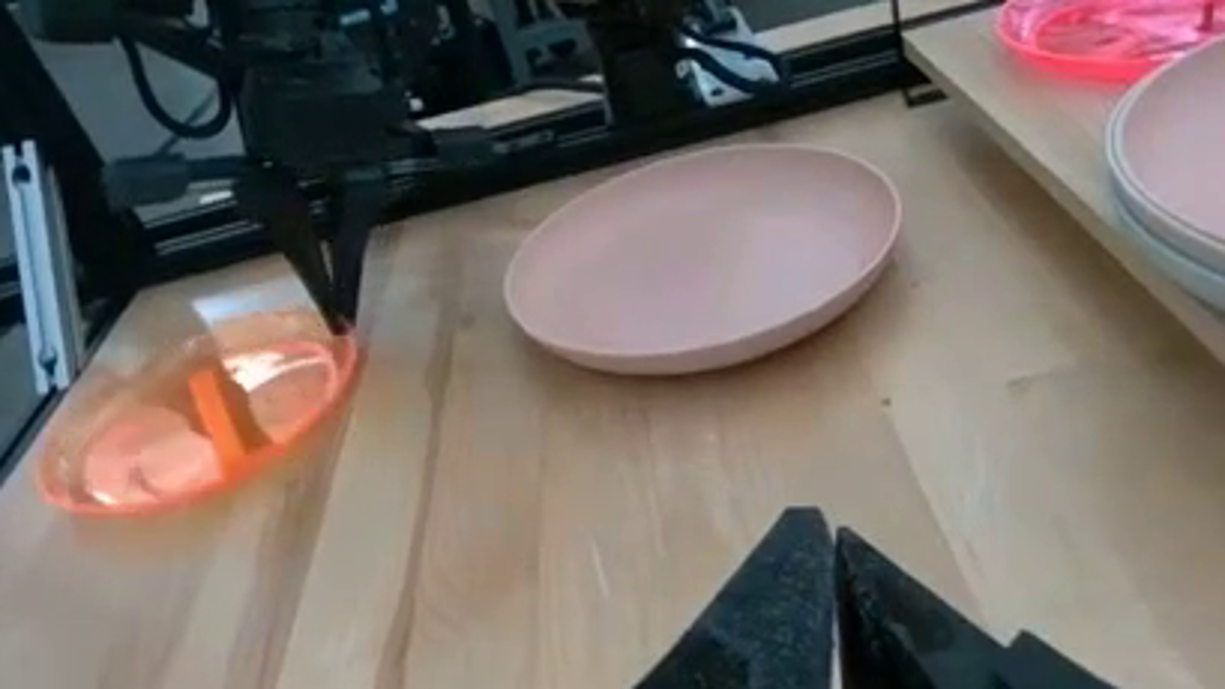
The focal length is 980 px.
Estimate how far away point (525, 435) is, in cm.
41.1
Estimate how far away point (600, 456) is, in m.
0.39
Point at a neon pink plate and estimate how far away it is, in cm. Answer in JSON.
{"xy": [1097, 25], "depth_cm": 50.1}
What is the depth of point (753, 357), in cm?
40.5
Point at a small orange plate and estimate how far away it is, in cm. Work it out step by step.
Position in the image: (181, 429)
Opposite edges: (37, 473), (358, 356)
Apparent span = sqrt((358 - 37)^2 + (473 - 356)^2) = 342 px
Physical span: about 16.1 cm
Depth = focal length * physical span / apparent span = 980 * 16.1 / 342 = 46.1 cm
